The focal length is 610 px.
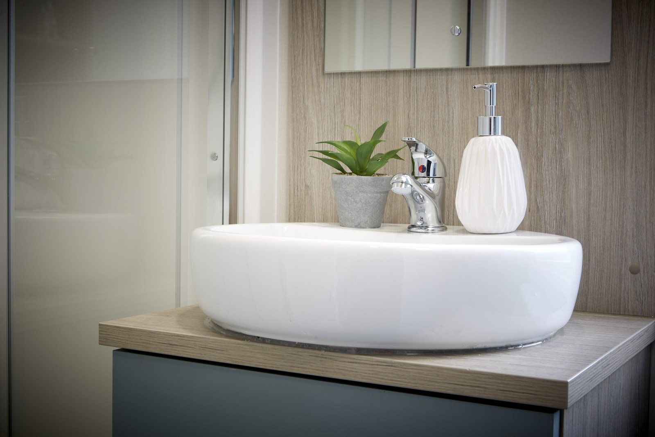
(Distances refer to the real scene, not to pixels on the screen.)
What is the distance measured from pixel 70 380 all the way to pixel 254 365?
40cm

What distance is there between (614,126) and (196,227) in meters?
0.74

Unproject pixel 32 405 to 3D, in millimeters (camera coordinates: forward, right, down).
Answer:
(886, -429, 271)

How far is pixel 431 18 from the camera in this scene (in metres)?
1.04

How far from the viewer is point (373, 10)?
109cm

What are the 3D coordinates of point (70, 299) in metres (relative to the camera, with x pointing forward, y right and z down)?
(0.92, -0.39, 0.12)

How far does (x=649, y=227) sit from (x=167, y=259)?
792 millimetres

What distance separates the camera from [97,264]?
96 cm

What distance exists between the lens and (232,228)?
3.07 feet

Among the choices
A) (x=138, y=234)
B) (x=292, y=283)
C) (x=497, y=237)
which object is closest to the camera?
(x=292, y=283)

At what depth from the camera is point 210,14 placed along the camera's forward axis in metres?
1.16

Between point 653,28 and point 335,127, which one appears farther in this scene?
point 335,127

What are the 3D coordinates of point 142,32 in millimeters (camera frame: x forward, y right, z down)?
(1016, -308, -310)

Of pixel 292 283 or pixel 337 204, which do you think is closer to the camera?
pixel 292 283

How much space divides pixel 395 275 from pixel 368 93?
1.85 feet

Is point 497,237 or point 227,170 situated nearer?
point 497,237

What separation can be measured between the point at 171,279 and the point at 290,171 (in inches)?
11.7

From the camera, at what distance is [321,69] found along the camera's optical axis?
3.75 ft

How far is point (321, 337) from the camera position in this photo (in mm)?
658

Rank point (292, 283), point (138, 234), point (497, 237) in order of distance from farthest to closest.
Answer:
point (138, 234) → point (497, 237) → point (292, 283)

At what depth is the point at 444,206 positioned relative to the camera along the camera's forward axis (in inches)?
39.3

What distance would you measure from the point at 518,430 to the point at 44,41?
0.78m

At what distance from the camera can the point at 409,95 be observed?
3.52ft
